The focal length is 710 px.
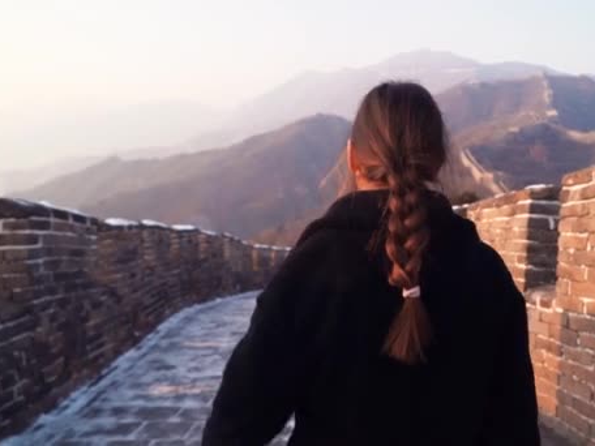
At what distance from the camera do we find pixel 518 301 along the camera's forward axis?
1.57m

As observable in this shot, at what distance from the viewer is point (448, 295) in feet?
4.85

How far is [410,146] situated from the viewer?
1513mm

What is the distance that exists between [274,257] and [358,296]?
58.2ft

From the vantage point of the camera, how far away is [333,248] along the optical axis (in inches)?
58.6

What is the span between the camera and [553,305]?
13.3 feet

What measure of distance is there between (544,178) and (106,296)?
25.7 meters

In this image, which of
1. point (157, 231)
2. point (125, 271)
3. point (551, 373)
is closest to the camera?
point (551, 373)

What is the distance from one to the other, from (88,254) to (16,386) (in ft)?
5.12

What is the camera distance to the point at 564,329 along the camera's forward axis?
12.8ft

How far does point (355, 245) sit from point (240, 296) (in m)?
12.6

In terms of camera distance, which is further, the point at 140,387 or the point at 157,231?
the point at 157,231

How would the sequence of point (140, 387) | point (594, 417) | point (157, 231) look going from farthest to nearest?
point (157, 231) > point (140, 387) > point (594, 417)

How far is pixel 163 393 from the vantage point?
5.36 meters

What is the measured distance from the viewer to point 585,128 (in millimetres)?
50421

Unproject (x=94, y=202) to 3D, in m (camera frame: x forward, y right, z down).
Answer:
(54.83, -15.44, -1.54)

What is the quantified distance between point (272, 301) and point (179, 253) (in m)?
8.69

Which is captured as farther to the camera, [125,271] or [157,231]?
[157,231]

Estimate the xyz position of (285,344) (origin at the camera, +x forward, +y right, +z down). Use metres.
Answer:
(1.46, -0.03, 0.25)

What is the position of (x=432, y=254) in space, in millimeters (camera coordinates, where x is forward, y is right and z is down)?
(1484, 284, 67)

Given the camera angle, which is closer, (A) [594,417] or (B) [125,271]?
(A) [594,417]

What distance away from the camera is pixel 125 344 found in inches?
271

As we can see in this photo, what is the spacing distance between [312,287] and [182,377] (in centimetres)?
468
